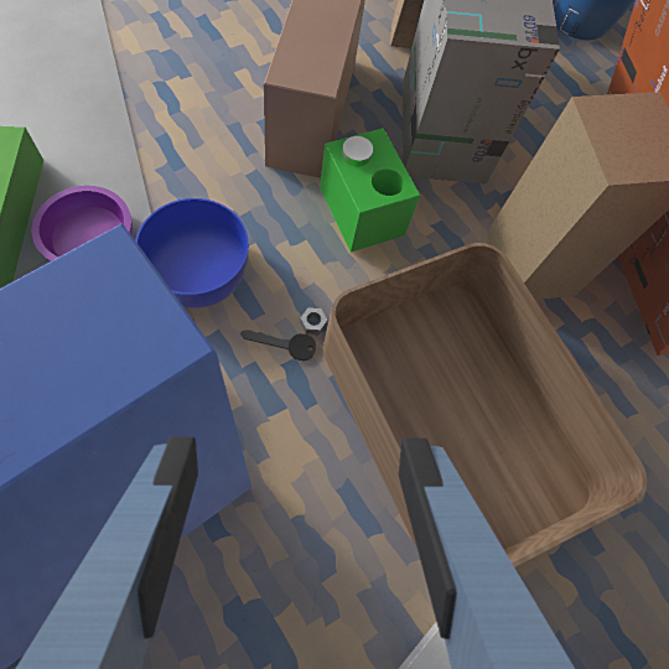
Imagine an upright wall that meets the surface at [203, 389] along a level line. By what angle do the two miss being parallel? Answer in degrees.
0
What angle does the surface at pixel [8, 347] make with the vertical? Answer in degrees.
90
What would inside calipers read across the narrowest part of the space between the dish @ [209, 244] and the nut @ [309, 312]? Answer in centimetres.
4.9
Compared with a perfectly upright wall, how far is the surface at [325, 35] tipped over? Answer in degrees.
90
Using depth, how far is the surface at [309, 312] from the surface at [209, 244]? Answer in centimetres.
8.8
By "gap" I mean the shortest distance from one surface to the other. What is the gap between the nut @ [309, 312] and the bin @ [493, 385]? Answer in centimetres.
0.5
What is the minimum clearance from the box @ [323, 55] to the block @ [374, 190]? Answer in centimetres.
0.6
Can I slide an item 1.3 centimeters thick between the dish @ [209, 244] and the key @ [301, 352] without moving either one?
yes
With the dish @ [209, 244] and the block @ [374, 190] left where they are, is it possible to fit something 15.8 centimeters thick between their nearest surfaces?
no
